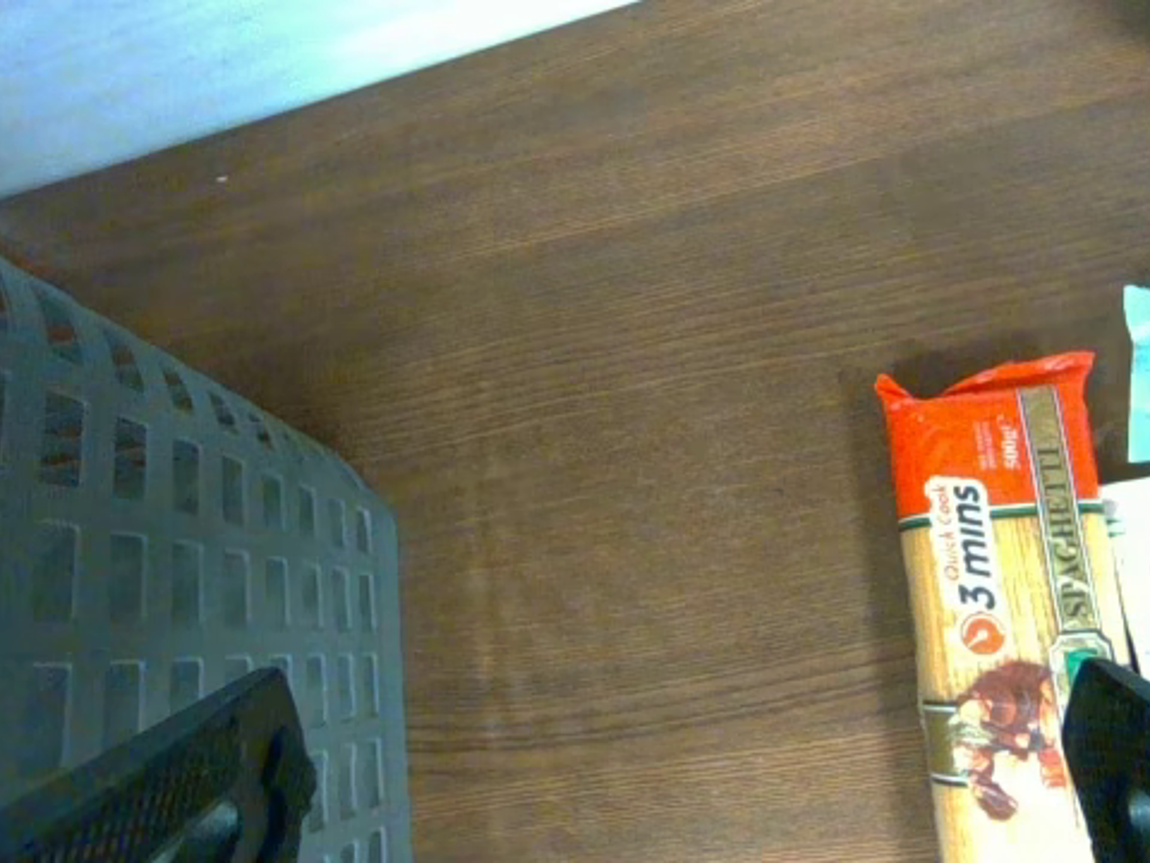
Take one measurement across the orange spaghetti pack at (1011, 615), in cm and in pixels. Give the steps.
Real size: about 8.1 cm
Edge pixels: (916, 628), (1120, 602)
Size in the image = sqrt((1120 - 916)^2 + (628 - 602)^2) = 206 px
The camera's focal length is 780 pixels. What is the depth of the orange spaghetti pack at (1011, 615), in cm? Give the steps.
Depth = focal length * real size / size in the image = 780 * 8.1 / 206 = 30.7 cm
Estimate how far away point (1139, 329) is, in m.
0.346
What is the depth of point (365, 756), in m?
0.337
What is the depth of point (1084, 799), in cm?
9.2
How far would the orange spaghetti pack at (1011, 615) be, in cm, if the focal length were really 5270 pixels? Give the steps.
Depth = focal length * real size / size in the image = 5270 * 8.1 / 206 = 207.2 cm
